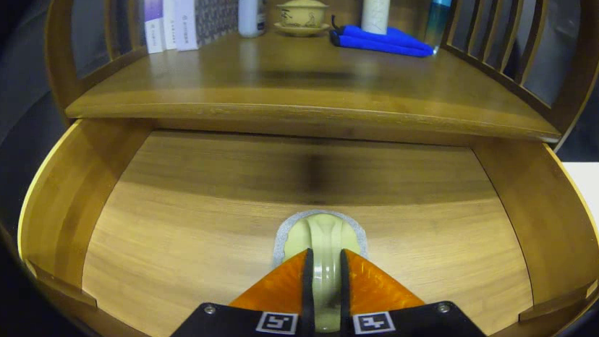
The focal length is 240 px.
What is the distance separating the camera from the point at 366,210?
0.22m

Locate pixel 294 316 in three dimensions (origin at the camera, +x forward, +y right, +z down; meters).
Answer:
(0.071, -0.004, 0.063)

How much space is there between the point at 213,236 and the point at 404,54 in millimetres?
335

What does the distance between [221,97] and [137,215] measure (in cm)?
17.6

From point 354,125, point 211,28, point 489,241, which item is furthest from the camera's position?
point 211,28

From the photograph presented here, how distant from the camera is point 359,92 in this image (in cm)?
16.2

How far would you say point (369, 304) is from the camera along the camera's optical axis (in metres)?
0.08

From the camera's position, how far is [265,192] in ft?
0.77

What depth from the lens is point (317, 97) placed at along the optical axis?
0.15 meters

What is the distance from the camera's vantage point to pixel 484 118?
5.62 inches

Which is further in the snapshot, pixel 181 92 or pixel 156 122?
pixel 156 122

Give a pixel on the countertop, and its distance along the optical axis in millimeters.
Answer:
[306,85], 168 millimeters

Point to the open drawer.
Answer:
[74, 194]

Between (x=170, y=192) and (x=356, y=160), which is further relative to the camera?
(x=356, y=160)

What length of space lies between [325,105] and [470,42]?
361 mm

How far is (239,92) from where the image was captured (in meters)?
0.16

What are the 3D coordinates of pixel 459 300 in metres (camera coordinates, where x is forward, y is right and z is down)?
(0.141, 0.135, 0.140)

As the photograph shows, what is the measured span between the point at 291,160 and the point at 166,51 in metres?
0.26

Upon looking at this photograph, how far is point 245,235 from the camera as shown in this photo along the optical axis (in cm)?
20.1
